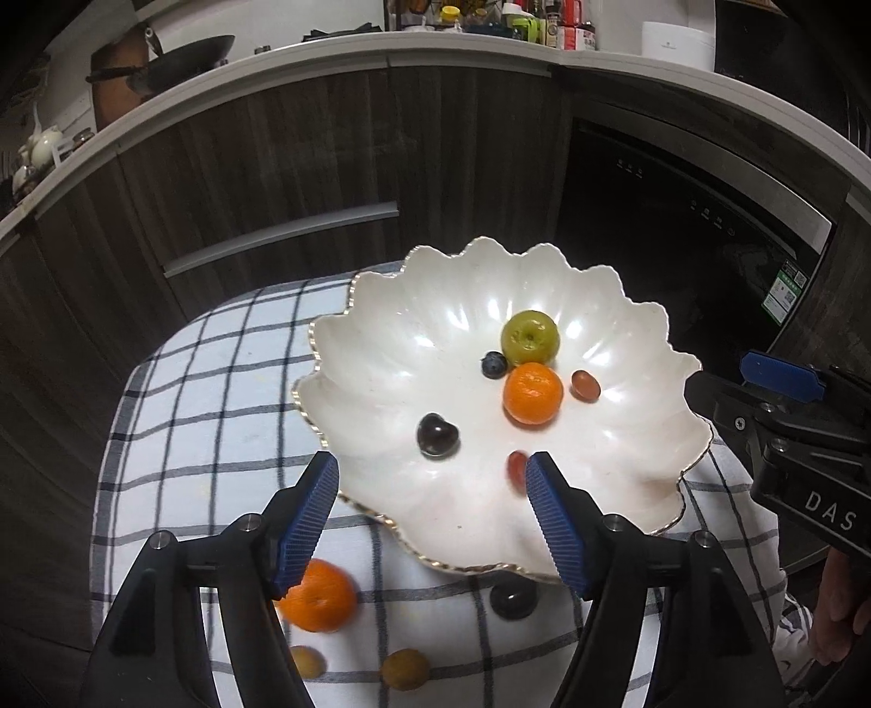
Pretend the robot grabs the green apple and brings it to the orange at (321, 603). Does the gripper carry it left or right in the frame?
left
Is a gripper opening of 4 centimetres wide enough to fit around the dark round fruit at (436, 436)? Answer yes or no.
yes
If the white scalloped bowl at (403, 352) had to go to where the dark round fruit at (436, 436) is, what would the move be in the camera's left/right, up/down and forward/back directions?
right by 2.7 centimetres; down by 5.8 centimetres; back by 6.9 centimetres
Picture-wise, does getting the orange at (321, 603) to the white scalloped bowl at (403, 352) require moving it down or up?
up
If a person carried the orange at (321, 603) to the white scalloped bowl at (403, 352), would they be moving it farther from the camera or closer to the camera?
farther
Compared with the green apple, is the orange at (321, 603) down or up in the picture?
down
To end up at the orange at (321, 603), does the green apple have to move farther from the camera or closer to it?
closer
